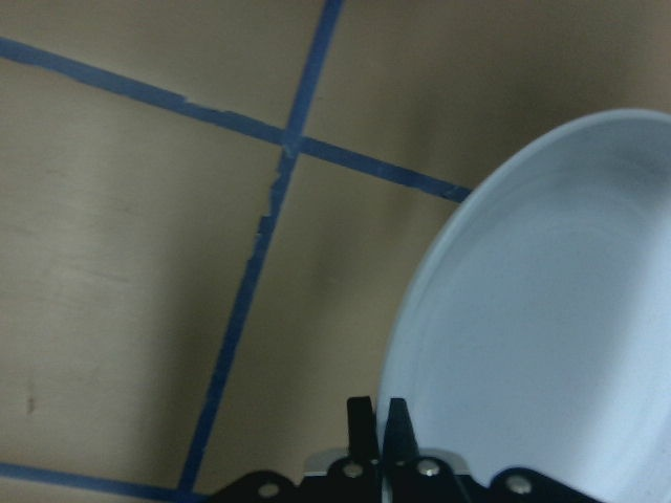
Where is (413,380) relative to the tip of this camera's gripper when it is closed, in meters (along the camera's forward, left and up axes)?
(0.025, -0.016, 0.009)

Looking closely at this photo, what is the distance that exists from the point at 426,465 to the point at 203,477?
0.837 ft

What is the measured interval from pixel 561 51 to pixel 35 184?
31.8 centimetres

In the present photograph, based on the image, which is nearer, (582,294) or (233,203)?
(582,294)

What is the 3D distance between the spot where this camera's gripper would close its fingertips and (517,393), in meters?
0.069

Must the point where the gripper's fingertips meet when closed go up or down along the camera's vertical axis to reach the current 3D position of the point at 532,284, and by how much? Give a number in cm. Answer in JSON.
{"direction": "up", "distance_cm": 4.5}

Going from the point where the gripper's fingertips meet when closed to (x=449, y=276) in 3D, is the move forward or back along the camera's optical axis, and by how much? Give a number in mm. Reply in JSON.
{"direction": "forward", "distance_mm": 22}

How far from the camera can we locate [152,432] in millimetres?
309

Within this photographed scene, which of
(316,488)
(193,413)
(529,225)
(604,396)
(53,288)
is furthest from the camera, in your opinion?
(193,413)

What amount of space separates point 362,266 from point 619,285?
0.148 meters

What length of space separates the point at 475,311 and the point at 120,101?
0.708 ft

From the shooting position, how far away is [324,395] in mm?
323

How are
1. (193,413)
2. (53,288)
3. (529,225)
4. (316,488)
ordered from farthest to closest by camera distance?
(193,413) > (53,288) > (529,225) > (316,488)

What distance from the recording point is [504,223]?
7.18 inches

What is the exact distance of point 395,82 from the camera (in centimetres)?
28.7

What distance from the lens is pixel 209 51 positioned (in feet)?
0.876

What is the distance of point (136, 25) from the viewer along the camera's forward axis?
25.8 cm

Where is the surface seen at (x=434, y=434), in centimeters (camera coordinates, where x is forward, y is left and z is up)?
(19.2, -3.8, -7.1)

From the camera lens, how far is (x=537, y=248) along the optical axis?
18.8cm

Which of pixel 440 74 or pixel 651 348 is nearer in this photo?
pixel 651 348

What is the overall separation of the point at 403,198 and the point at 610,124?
13.6 cm

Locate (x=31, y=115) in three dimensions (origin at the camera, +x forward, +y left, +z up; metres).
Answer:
(0.259, 0.164, 0.074)

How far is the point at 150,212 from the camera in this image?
280 mm

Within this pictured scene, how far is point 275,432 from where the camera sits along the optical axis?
32.2 cm

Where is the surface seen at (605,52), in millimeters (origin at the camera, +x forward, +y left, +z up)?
(303, -167, 126)

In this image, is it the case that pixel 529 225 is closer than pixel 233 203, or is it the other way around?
pixel 529 225

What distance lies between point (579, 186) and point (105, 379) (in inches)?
10.97
